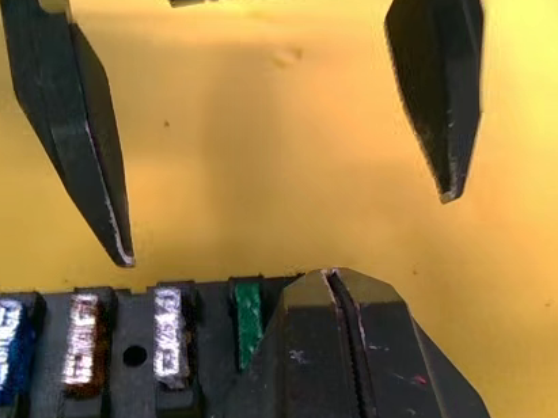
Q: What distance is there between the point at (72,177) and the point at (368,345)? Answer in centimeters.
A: That's roughly 7.0 cm.
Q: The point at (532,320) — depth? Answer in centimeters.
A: Somewhere near 13.4 cm.
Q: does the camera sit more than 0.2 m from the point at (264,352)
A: No.
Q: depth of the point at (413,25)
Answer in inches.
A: Somewhere near 5.0 in.
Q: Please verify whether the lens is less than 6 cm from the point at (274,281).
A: No.
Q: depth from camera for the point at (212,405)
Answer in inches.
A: Maybe 4.0 in.
